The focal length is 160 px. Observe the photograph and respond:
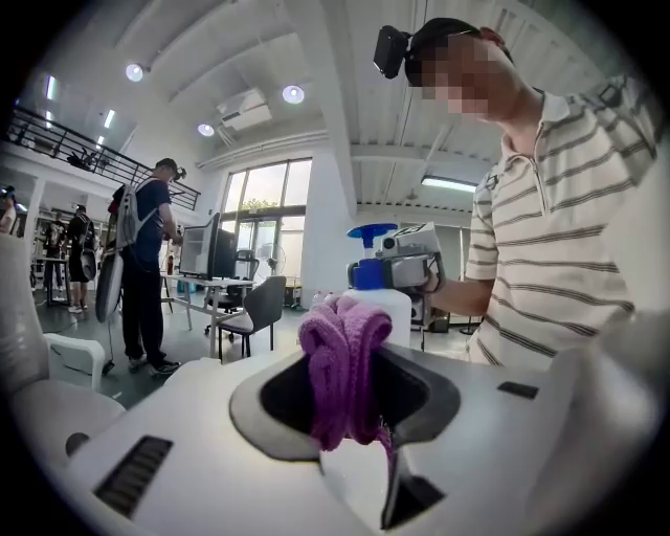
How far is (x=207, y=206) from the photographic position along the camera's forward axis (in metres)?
4.241

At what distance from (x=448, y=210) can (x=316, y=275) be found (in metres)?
3.523

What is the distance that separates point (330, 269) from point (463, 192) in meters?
3.242

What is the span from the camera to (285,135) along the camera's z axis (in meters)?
3.579

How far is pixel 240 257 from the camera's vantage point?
2211 millimetres

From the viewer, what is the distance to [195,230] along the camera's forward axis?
1.144 m

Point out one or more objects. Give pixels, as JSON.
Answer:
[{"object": "dispenser", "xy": [385, 305]}]

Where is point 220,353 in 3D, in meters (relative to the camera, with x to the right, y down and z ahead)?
(-1.009, 0.745, 1.093)

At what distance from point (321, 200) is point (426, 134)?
2744mm

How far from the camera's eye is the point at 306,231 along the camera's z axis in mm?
3786

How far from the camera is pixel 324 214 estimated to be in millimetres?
3735

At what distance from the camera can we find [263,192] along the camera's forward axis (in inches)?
174.87

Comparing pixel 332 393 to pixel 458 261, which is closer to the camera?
pixel 332 393

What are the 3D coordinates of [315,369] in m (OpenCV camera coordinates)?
(-0.012, 0.056, 0.078)

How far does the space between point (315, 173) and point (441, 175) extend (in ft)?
9.874

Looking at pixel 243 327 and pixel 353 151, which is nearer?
pixel 243 327

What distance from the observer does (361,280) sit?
127 mm

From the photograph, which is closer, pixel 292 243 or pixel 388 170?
pixel 388 170
